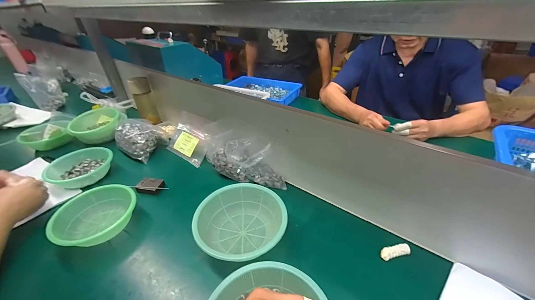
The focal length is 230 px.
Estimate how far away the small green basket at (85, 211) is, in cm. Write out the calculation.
Endpoints: (48, 239), (136, 195)
Real size ≈ 22.6 cm
Apparent size = √((136 − 48)² + (239 − 195)²) = 98 px
Depth = focal length × real size / apparent size = 230 × 22.6 / 98 = 53.0 cm
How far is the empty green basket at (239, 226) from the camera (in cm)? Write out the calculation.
Endpoints: (191, 222), (287, 222)
Real size ≈ 20.4 cm
Apparent size = 287 − 191 = 96 px
Depth = focal length × real size / apparent size = 230 × 20.4 / 96 = 48.9 cm
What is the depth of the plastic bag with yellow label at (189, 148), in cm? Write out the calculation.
Endpoints: (172, 136), (205, 155)
Real size ≈ 12.8 cm
Apparent size = √((205 − 172)² + (155 − 136)²) = 38 px
Depth = focal length × real size / apparent size = 230 × 12.8 / 38 = 77.5 cm
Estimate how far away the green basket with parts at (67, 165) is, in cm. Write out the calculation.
Endpoints: (42, 179), (112, 157)
Real size ≈ 22.0 cm
Apparent size = √((112 − 42)² + (179 − 157)²) = 73 px
Depth = focal length × real size / apparent size = 230 × 22.0 / 73 = 69.3 cm
